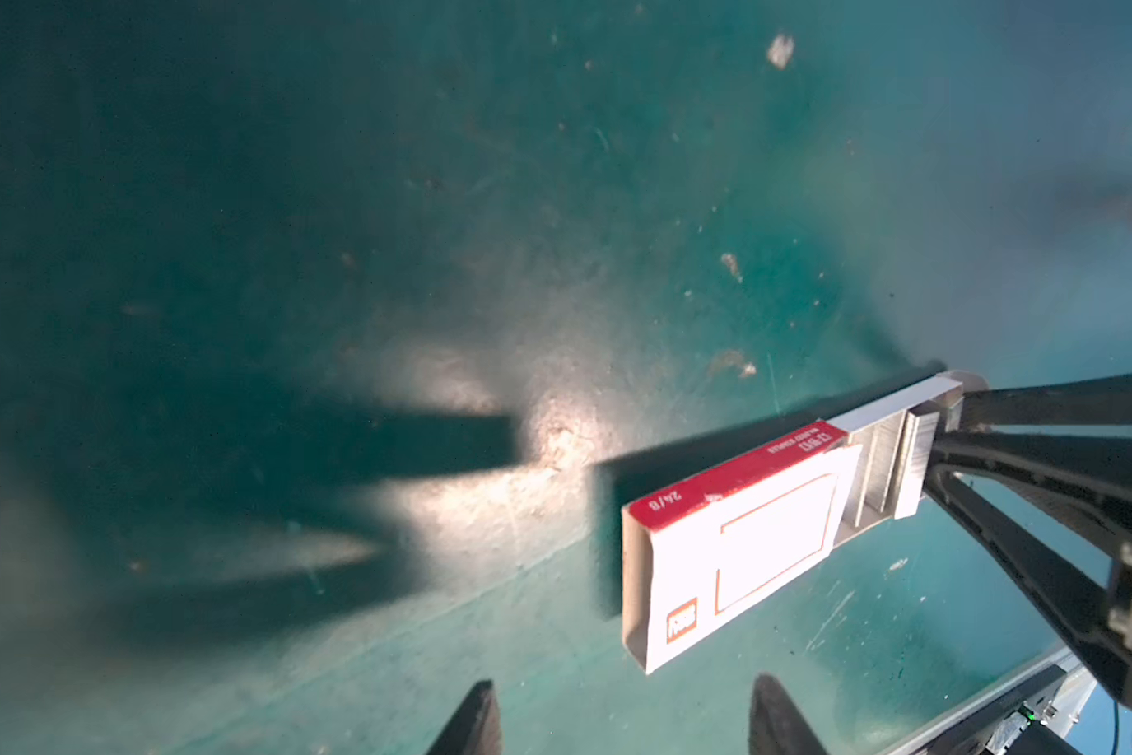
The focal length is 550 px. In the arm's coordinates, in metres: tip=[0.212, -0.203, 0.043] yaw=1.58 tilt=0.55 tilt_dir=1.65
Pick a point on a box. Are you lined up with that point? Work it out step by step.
Box: at (741, 551)
Where the gripper would land: (538, 552)
Gap right in the picture ≈ 0.045 m
Gap up in the picture ≈ -0.009 m
Picture right, in the arm's axes = (cos(yaw), sin(yaw)) = (cos(1.58), sin(1.58)) = (-0.009, 1.000)
Picture up, in the arm's axes = (-sin(yaw), cos(yaw)) = (-1.000, -0.009)
Move = gap right * picture right + gap up * picture up = 0.045 * (-0.009, 1.000) + (-0.009) * (-1.000, -0.009) = (0.009, 0.045) m
New position = tip + move = (0.212, -0.203) + (0.009, 0.045) = (0.221, -0.158) m
Distance to move = sqrt(0.009^2 + 0.045^2) = 0.046 m
Lined up (within 0.02 m)? 0.046 >= 0.02, so no
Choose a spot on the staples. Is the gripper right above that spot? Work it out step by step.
Staples: at (882, 464)
Where the gripper would land: (538, 552)
Gap right in the picture ≈ 0.106 m
Gap up in the picture ≈ -0.010 m, after correcting for the viewing angle (in raw pixels, the point is above the landing spot)
Picture right, in the arm's axes = (cos(yaw), sin(yaw)) = (cos(1.58), sin(1.58)) = (-0.009, 1.000)
Picture up, in the arm's axes = (-sin(yaw), cos(yaw)) = (-1.000, -0.009)
Move = gap right * picture right + gap up * picture up = 0.106 * (-0.009, 1.000) + (-0.010) * (-1.000, -0.009) = (0.009, 0.106) m
New position = tip + move = (0.212, -0.203) + (0.009, 0.106) = (0.221, -0.097) m
Distance to move = sqrt(0.009^2 + 0.106^2) = 0.106 m
Lined up (within 0.02 m)? 0.106 >= 0.02, so no
